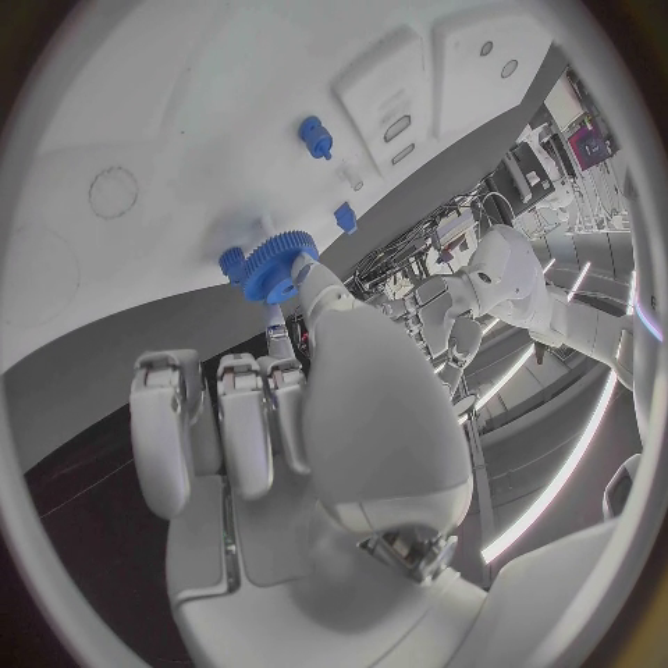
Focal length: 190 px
Q: depth from camera for the spot at (195, 215)
Measure in m. Tell me briefly.
A: 0.084 m from the camera.
Q: How far is the spot at (251, 323) away from the spot at (247, 159), in m? Tell me briefly.
A: About 0.349 m apart.
Q: distance camera the spot at (251, 323)
Measure in m. Answer in a sentence.
A: The spot at (251, 323) sits about 0.398 m away.
